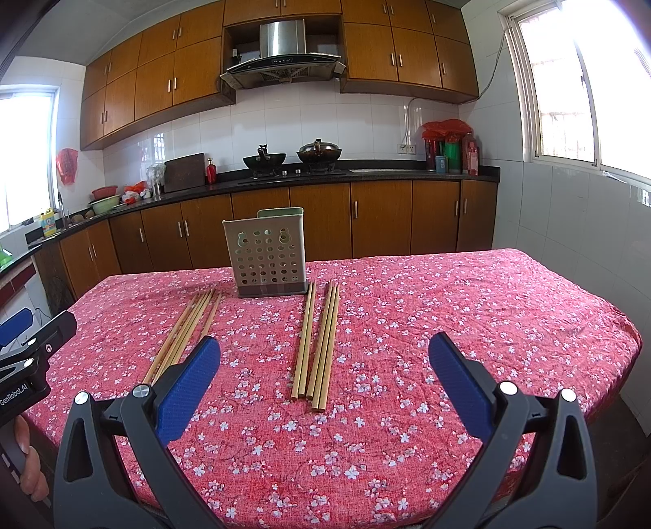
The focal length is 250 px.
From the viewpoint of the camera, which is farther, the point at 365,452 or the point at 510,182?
the point at 510,182

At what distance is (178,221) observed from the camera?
1.52 metres

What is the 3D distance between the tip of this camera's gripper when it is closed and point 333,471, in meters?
0.14

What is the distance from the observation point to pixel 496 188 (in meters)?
1.55

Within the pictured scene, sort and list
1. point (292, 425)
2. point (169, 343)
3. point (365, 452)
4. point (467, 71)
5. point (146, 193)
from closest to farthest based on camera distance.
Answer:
point (365, 452) → point (292, 425) → point (169, 343) → point (467, 71) → point (146, 193)

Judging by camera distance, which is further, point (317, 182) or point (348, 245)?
point (348, 245)

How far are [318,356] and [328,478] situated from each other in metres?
0.15

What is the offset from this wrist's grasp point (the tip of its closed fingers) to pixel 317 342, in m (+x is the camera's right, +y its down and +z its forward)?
(-0.011, 0.066, 0.191)

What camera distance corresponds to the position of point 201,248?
160.1cm

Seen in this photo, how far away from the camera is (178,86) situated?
4.287 ft

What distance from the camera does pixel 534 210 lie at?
1.20 m

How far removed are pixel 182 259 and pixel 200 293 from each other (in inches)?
55.42

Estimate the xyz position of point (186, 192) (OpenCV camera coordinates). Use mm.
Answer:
(-1028, -539, 1619)

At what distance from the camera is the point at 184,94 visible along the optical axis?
134.2 cm

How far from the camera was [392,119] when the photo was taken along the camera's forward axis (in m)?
1.87

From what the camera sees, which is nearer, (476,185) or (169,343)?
(169,343)

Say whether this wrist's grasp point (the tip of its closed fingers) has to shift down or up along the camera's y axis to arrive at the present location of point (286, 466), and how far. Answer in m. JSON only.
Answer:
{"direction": "down", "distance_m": 0.134}

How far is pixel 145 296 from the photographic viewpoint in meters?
0.44

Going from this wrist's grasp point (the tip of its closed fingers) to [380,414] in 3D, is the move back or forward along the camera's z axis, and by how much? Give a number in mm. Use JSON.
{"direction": "forward", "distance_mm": 81}

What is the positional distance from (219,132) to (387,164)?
1.49m

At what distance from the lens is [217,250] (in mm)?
1617

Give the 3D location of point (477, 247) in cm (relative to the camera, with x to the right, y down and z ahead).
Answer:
(119.9, -13.4, 172.5)

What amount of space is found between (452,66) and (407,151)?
916 mm

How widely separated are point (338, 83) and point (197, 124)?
1.28m

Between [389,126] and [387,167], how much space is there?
0.38m

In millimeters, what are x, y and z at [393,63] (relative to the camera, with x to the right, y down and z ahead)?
(501, -1479, 1356)

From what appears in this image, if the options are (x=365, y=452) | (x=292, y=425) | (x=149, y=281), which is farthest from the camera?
(x=149, y=281)
